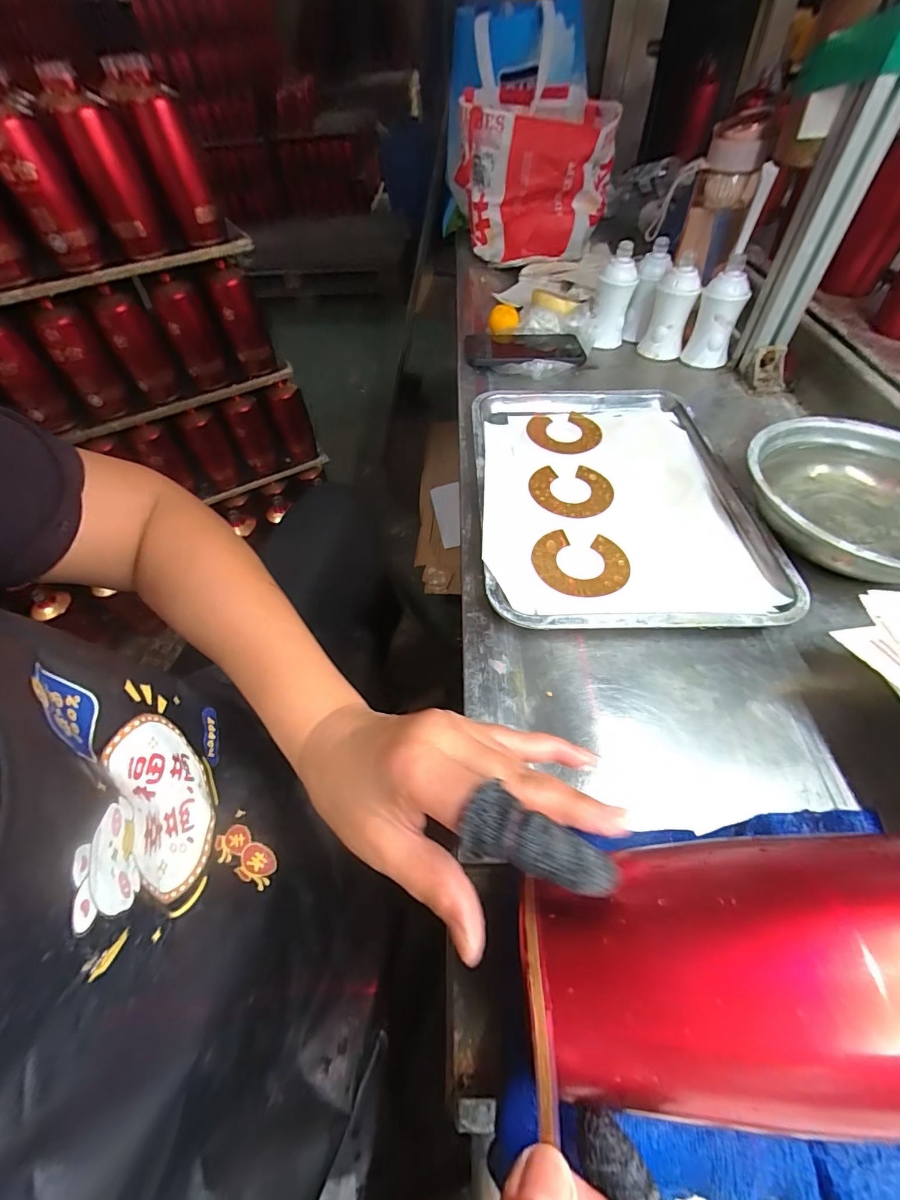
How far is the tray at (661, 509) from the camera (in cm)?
45.0
